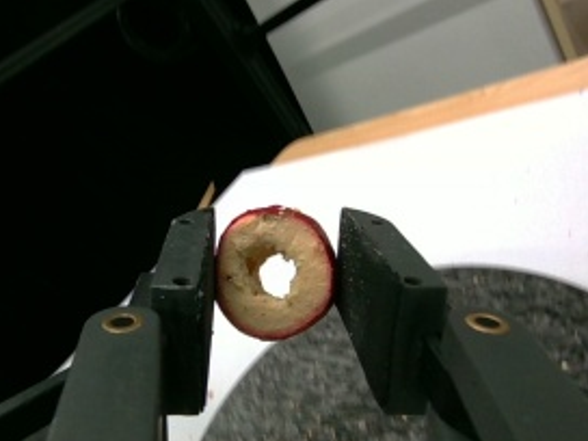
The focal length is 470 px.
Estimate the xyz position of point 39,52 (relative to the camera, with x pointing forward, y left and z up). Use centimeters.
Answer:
(113.7, 65.4, 43.2)

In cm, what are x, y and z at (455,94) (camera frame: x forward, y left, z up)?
(152.3, -49.2, 39.3)

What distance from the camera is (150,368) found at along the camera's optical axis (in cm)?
5.9

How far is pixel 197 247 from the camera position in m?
0.087

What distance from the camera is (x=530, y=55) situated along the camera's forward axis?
1.366 metres

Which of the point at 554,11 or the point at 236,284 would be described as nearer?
the point at 236,284

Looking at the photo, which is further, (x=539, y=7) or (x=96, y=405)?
(x=539, y=7)

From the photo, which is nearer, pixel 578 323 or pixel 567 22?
pixel 578 323

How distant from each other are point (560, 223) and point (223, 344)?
232 mm

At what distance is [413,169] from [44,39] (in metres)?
1.133

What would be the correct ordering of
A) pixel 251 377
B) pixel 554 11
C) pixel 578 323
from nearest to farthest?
pixel 578 323 < pixel 251 377 < pixel 554 11

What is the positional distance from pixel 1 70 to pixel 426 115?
1063 mm

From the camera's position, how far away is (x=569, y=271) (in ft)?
0.774

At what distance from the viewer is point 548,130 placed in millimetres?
335

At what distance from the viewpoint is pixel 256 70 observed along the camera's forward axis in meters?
1.449

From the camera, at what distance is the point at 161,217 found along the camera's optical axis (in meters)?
1.353

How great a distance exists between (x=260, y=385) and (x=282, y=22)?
49.63 inches

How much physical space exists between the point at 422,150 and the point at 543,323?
24.3 cm

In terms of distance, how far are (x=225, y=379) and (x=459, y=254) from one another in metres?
0.171

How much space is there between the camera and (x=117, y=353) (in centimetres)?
6.1

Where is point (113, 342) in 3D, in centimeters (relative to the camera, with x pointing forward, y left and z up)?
(6.3, 2.5, -1.7)

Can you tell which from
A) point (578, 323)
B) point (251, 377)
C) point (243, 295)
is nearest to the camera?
point (243, 295)

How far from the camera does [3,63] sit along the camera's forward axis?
1.076 meters
